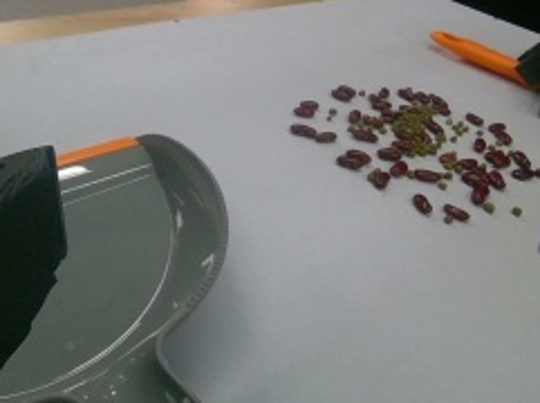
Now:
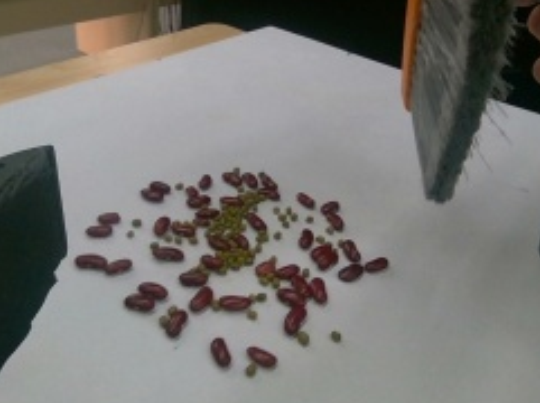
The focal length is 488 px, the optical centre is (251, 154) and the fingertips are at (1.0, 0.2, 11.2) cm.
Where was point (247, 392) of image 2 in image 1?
[447, 233]
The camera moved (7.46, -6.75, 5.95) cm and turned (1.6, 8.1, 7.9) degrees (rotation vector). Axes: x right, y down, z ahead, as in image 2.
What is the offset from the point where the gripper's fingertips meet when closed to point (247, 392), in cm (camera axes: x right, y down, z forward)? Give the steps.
In image 1: (447, 233)
Lens distortion: small
Corrected for the turn = (447, 233) rotated by (-1.6, -8.1, -7.9) degrees = (381, 221)
Shift in y = 221 - 392 = -171 px
Pixels from centre = 221 - 154 = 67 px
Depth = (focal length * move down - pixels from centre * move ahead) / shift = (488 * (-6.75) - 67 * 5.95) / (-171) = (-3294 - 398.65) / (-171) = -3692.65 / (-171) = 21.6 cm
Right of the camera = (x - centre x) * depth / focal length = (247 - 251) * 21.6 / 488 = -0.2 cm
Down from the camera = (y - centre y) * depth / focal length = (392 - 154) * 21.6 / 488 = 10.5 cm
From the fingertips = (right, down, depth) - fingertips = (-0.2, 10.5, 21.6) - (1.0, 0.2, 11.2) = (-1.2, 10.3, 10.4) cm
Between the fingers? no
